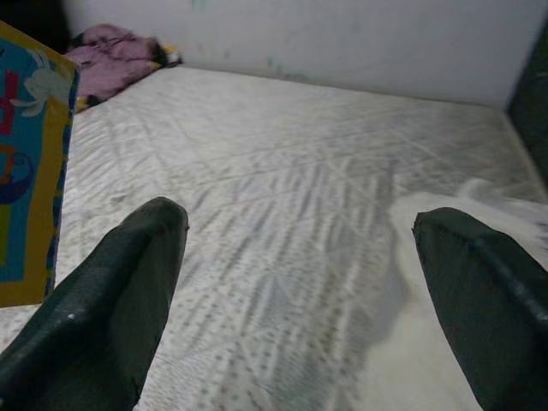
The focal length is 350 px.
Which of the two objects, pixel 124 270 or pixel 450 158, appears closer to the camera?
pixel 124 270

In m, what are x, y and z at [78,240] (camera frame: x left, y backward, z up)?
(0.344, -0.615, -0.068)

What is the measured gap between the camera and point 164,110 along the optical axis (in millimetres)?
1078

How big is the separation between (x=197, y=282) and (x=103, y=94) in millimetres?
880

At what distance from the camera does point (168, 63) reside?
4.644 ft

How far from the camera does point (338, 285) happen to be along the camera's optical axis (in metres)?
0.55

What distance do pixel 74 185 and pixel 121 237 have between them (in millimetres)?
790

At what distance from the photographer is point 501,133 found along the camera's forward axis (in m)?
0.97

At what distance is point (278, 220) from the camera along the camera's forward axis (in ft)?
2.19

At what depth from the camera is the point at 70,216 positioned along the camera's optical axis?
0.67 m

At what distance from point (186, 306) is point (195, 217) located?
203mm

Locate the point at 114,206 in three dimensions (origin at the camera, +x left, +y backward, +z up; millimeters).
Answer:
(316, -693, -11)

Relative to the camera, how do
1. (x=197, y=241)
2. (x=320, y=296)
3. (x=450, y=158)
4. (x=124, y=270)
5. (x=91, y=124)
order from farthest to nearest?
1. (x=91, y=124)
2. (x=450, y=158)
3. (x=197, y=241)
4. (x=320, y=296)
5. (x=124, y=270)

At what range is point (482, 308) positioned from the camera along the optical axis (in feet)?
0.23

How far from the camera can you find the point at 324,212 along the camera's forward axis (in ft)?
2.26

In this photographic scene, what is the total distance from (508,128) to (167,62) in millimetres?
1228

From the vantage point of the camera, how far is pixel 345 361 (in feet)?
1.47

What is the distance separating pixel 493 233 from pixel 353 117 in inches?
40.60

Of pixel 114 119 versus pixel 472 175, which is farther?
pixel 114 119

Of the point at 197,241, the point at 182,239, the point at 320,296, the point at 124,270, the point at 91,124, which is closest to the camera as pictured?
the point at 124,270

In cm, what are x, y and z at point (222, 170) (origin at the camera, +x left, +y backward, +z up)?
(11.8, -80.4, 7.0)

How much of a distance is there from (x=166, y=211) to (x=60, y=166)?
8.34 inches
